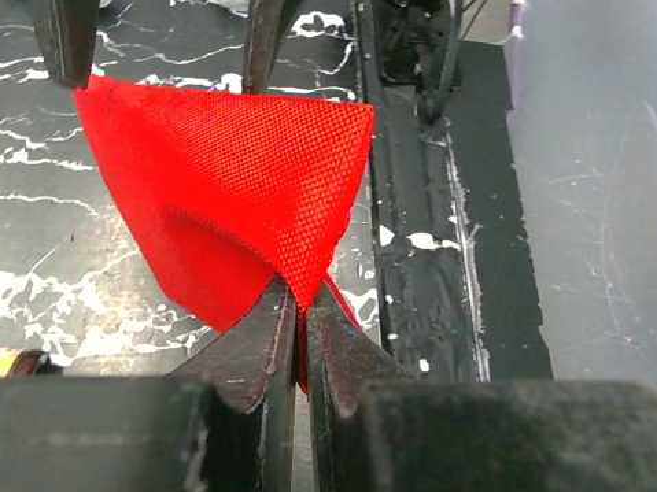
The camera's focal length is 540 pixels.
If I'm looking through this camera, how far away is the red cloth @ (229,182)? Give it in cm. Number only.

12.8

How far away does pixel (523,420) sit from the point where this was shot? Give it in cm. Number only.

3.3

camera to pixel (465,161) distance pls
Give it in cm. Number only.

42.2

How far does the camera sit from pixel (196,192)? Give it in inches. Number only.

5.4

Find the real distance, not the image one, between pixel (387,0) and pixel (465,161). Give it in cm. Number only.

15.0

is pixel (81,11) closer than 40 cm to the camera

yes

